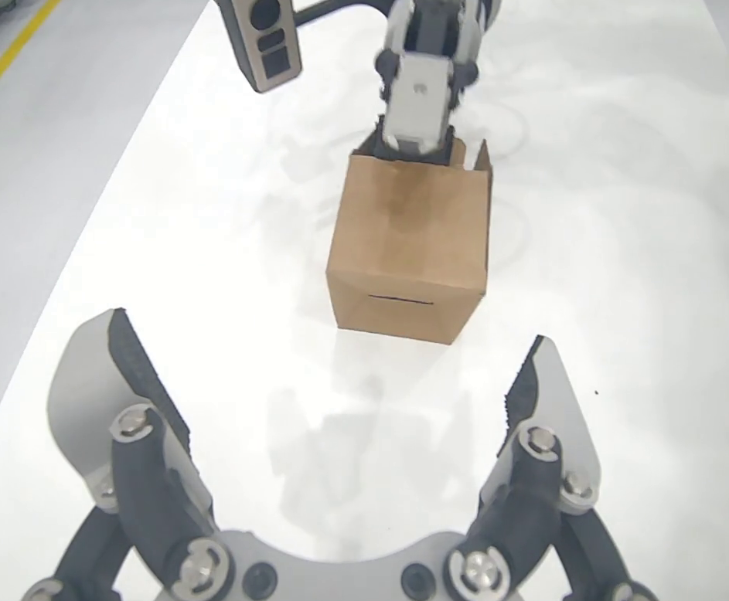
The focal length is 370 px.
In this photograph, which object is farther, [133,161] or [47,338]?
[133,161]

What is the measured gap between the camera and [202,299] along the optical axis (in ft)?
0.884

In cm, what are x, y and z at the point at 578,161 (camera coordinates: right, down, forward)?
(18.5, -12.0, 32.9)

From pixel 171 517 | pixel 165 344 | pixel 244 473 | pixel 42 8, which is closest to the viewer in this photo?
pixel 171 517

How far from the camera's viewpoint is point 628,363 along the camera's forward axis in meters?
0.253

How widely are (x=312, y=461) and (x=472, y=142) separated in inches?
11.60

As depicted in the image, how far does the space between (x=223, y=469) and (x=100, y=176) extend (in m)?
1.296

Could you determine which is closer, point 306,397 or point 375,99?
point 306,397

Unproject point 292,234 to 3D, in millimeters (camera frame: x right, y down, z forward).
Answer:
(-57, -52, 295)

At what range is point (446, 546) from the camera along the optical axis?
0.193 feet

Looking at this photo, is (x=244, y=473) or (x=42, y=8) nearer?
(x=244, y=473)

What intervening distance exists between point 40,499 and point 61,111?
163.8 cm

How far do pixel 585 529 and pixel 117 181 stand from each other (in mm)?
393

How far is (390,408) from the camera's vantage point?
9.37 inches

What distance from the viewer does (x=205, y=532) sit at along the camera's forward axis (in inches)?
2.50

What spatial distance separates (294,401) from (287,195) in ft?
0.560

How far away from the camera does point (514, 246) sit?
0.292 meters

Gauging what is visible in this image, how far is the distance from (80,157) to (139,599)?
144.6 centimetres

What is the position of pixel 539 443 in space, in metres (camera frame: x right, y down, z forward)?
(0.040, 0.033, 0.084)

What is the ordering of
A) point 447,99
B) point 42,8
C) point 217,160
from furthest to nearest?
point 42,8 > point 217,160 > point 447,99

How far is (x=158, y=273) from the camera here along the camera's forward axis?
0.279 m

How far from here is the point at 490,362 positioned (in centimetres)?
25.2

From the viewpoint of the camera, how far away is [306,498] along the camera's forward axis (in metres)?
0.212
